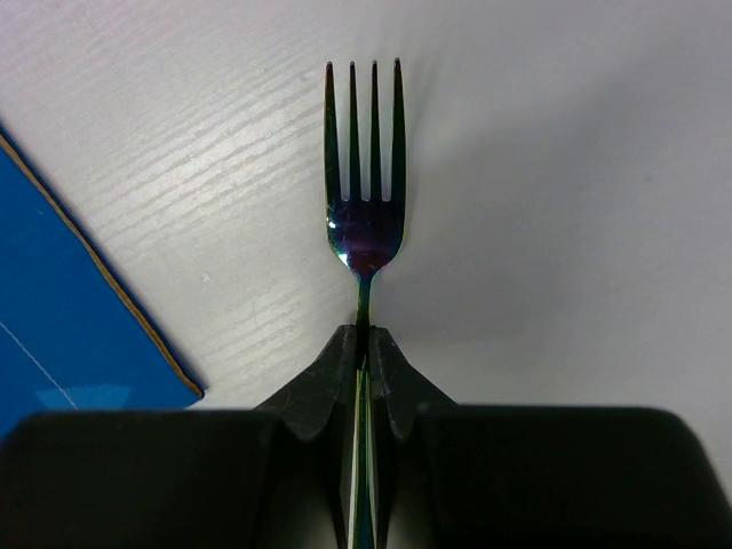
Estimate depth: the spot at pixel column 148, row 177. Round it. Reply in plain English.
Looks like 14 cm.

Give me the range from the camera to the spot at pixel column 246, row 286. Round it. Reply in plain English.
Approximately 15 cm.

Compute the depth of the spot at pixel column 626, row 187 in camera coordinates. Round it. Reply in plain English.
About 14 cm.

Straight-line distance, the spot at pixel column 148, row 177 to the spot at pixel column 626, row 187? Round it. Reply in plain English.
It comes to 15 cm.

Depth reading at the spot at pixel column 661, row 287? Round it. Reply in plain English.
Maybe 15 cm.

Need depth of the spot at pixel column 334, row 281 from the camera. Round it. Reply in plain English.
The camera is 15 cm from the spot at pixel column 334, row 281.

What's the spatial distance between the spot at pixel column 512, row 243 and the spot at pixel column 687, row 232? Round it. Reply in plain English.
approx 5 cm

